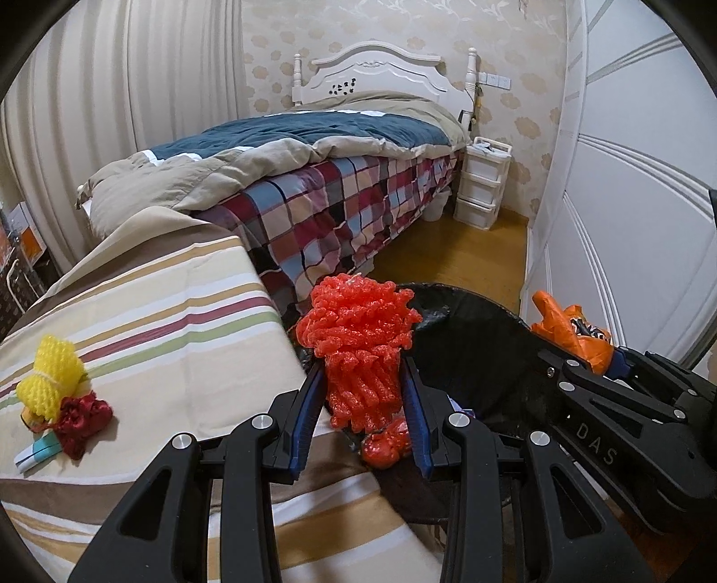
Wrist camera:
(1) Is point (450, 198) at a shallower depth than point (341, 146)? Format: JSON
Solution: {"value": false}
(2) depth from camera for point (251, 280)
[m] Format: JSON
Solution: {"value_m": 0.23}
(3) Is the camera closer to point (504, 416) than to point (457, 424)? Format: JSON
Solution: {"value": false}
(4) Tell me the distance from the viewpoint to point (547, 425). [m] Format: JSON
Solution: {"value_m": 0.08}
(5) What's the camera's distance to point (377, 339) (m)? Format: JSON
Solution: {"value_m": 0.10}
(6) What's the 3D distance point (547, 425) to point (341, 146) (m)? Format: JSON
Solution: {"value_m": 0.66}
